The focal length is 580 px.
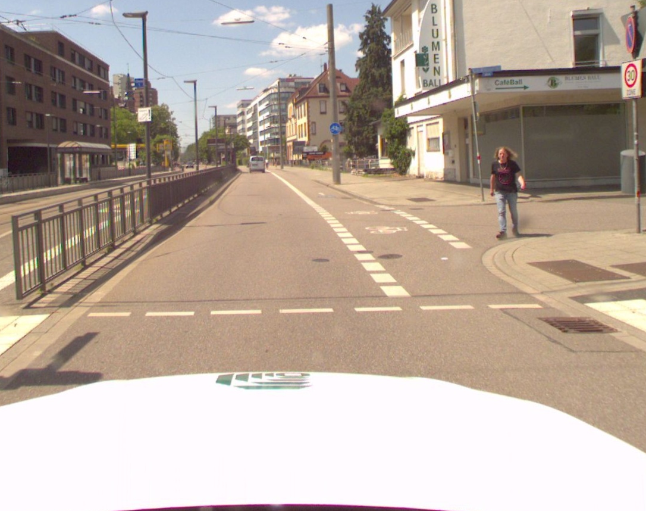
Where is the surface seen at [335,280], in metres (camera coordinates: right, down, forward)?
(0.11, 0.27, 7.21)

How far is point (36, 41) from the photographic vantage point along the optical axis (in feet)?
200

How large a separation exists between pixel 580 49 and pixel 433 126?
756 cm

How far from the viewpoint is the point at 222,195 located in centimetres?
2407

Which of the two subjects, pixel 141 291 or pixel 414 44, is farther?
pixel 414 44

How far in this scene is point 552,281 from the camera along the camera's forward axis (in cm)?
716

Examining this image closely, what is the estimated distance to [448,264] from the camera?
822cm

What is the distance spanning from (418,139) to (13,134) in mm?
40057

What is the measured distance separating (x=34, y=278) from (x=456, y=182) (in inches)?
824

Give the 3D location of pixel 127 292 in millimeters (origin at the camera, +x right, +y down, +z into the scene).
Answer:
(-2258, 410, 6555)

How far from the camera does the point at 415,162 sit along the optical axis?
105ft

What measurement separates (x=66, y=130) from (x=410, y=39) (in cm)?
5037

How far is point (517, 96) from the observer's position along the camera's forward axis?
19387 mm

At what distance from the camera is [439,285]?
7.10m

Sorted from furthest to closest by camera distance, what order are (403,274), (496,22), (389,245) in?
(496,22), (389,245), (403,274)

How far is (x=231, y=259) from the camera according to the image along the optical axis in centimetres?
843

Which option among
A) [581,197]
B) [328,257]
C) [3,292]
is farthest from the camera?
[581,197]

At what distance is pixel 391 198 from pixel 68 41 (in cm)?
6230

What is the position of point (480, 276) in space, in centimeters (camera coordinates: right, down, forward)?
(190, 21, 755)

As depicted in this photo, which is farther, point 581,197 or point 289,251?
point 581,197

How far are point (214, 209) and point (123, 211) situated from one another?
6.93 metres

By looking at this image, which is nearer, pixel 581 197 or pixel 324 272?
pixel 324 272

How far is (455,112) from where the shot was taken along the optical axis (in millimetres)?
25107
